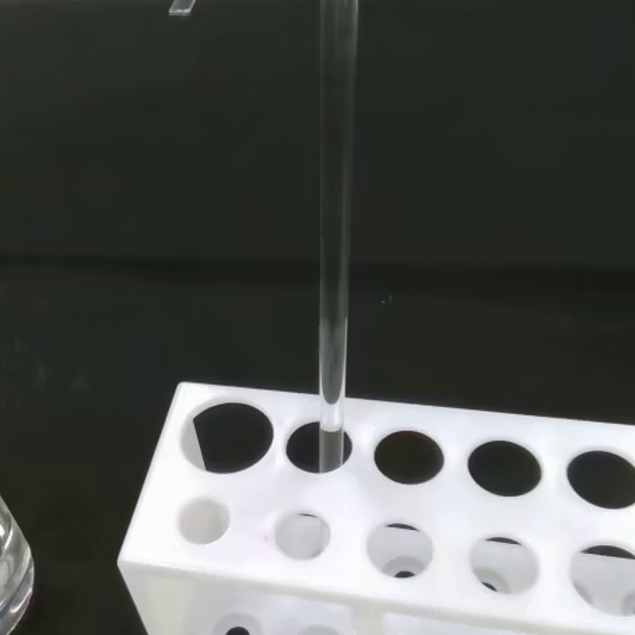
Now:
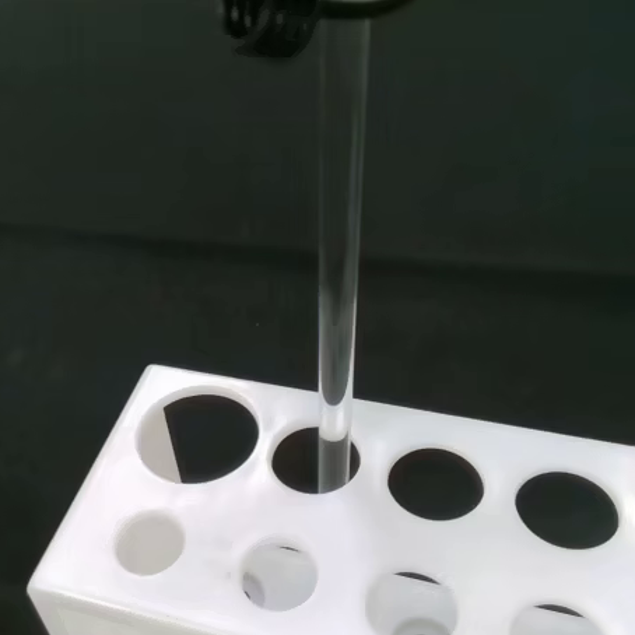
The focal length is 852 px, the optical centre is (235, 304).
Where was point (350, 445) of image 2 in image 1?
[343, 433]
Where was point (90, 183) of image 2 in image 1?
[79, 211]
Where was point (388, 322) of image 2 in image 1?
[353, 320]
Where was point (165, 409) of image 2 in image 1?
[196, 416]
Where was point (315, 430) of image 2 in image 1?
[316, 424]
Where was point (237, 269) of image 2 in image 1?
[220, 282]
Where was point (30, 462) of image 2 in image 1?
[68, 463]
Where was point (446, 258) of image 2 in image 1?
[397, 260]
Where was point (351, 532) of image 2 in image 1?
[352, 498]
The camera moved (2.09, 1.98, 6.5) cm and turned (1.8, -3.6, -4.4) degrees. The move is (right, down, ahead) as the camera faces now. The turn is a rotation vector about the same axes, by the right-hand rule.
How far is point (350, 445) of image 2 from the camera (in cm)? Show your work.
Same point in image 1: (343, 433)
Lens distortion: small
With the camera's turn undone = (343, 433) rotated by (-1.8, 3.6, 4.4) degrees = (387, 472)
Disparity in x = 387 - 350 = 37 px
Pixels from centre = 387 - 235 = 152 px
Depth = (focal length * move right - pixels from centre * move ahead) / disparity = (852 * 2.09 - 152 * 6.5) / 37 = (1780.68 - 988) / 37 = 792.68 / 37 = 21.4 cm
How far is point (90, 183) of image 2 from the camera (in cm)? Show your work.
Same point in image 1: (79, 211)
Lens distortion: small
With the camera's turn undone = (79, 211) rotated by (-1.8, 3.6, 4.4) degrees = (141, 229)
Disparity in x = 141 - 90 = 51 px
Pixels from centre = 141 - 235 = -94 px
Depth = (focal length * move right - pixels from centre * move ahead) / disparity = (852 * 2.09 - (-94) * 6.5) / 51 = (1780.68 - (-611)) / 51 = 2391.68 / 51 = 46.9 cm
